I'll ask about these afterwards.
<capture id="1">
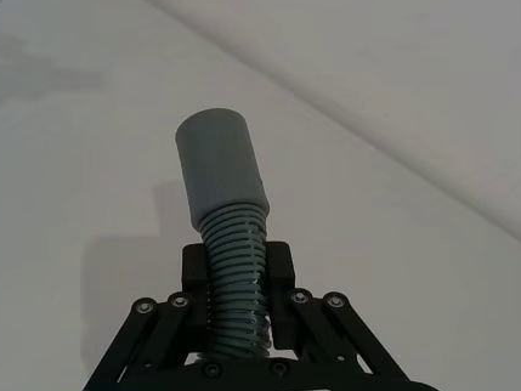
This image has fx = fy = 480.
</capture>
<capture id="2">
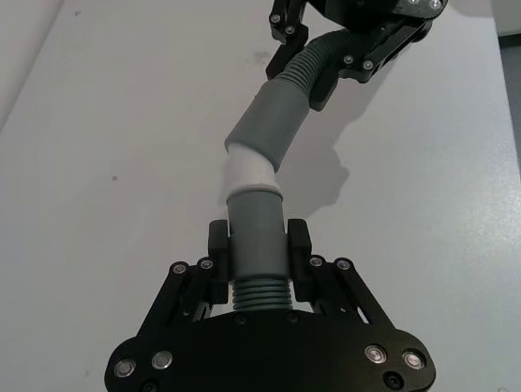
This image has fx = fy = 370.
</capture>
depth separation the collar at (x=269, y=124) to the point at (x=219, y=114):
17.2 cm
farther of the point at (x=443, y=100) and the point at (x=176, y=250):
The point at (x=443, y=100)
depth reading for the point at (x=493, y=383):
21.2 cm
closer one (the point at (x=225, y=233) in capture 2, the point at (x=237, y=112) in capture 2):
The point at (x=225, y=233) in capture 2
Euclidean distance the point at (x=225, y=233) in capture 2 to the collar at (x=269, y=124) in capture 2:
5.2 cm
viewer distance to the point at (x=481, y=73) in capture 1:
32.4 cm
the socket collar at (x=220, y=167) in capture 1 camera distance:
17.0 cm
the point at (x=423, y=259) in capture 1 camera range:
30.7 cm
